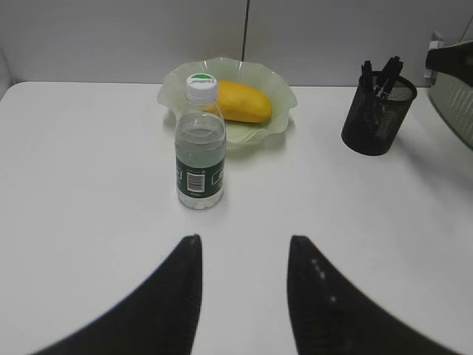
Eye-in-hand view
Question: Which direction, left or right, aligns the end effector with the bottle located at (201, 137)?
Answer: left

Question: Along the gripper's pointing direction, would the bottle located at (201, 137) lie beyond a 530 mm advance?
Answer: no

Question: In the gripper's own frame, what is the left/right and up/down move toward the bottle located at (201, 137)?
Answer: 43 mm to the left; 42 mm down

